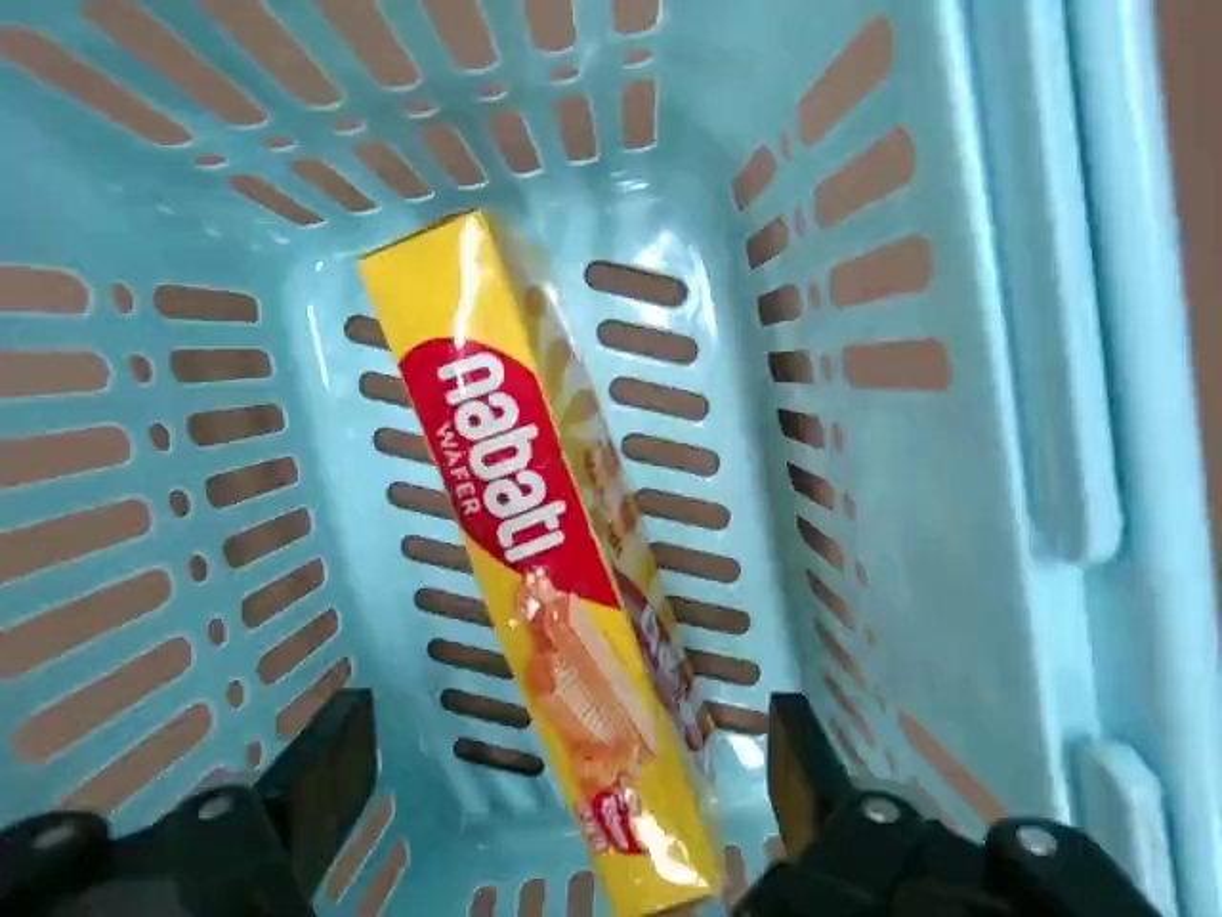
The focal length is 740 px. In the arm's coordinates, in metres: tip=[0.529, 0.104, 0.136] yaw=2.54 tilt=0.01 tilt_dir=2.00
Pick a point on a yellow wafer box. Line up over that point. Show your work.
Yellow wafer box: at (533, 633)
Where the gripper would land: (584, 637)
Gap right in the picture: about -0.013 m
Gap up in the picture: about 0.002 m
Picture right, in the arm's axes = (cos(yaw), sin(yaw)) = (cos(2.54), sin(2.54)) = (-0.824, 0.566)
Picture up, in the arm's axes = (-sin(yaw), cos(yaw)) = (-0.566, -0.824)
Move = gap right * picture right + gap up * picture up = -0.013 * (-0.824, 0.566) + 0.002 * (-0.566, -0.824) = (0.010, -0.009) m
Goal = tip + move = (0.529, 0.104) + (0.010, -0.009) = (0.539, 0.095) m
Distance to move = sqrt(0.010^2 + (-0.009)^2) = 0.013 m
Lined up before moving (within 0.02 m)? 0.013 < 0.02, so yes
